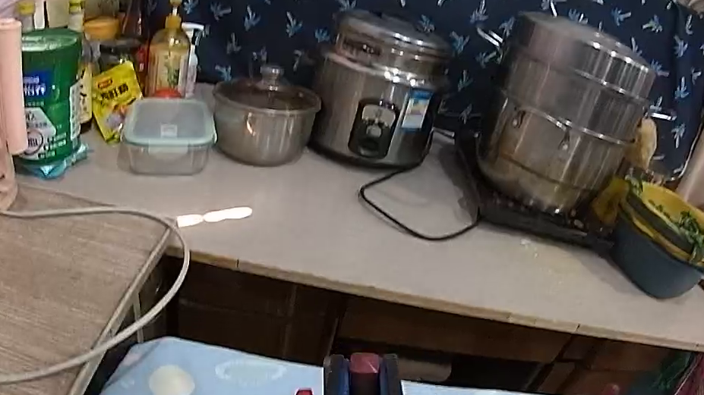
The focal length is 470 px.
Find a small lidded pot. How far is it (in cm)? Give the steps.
Pixel: (266, 119)
Endpoints: (213, 116), (315, 116)
Size in pixels = 315 - 213 = 102 px
Physical size ≈ 17.1 cm
Distance = focal length × physical size / size in pixels = 470 × 17.1 / 102 = 78.8 cm
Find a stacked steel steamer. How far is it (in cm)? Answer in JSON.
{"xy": [564, 111], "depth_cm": 67.5}
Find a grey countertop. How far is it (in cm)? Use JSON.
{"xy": [287, 240], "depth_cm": 61.3}
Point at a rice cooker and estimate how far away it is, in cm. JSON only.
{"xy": [382, 100], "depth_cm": 75.8}
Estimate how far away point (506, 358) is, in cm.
87.5
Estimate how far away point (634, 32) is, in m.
0.905
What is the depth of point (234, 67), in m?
1.046
